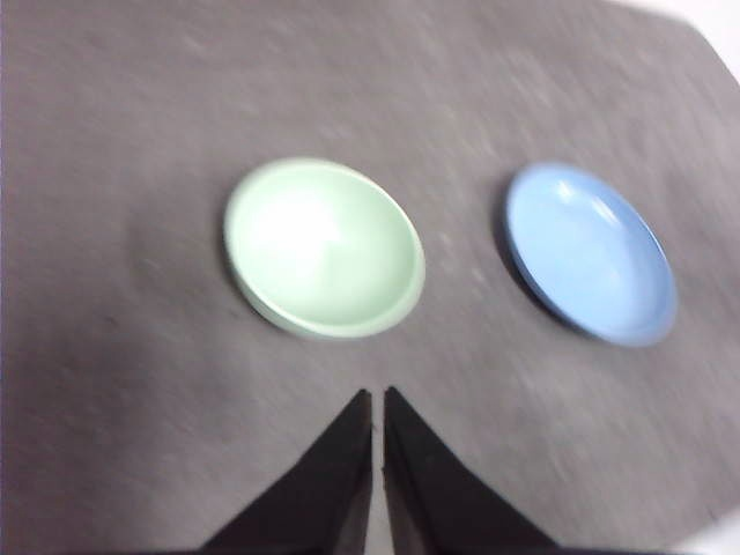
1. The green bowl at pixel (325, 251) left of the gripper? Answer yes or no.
yes
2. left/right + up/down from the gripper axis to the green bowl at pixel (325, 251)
left 4.2 cm, down 5.1 cm
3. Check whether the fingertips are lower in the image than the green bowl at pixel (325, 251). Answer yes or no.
yes
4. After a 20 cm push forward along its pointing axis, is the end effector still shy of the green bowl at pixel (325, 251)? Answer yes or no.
yes
